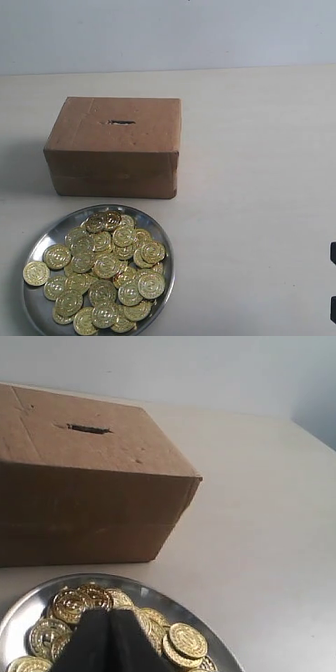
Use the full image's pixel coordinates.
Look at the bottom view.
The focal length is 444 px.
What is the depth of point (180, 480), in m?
0.39
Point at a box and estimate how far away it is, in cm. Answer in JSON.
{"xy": [65, 488], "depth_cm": 34.2}
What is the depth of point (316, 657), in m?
0.43
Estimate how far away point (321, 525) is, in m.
0.67
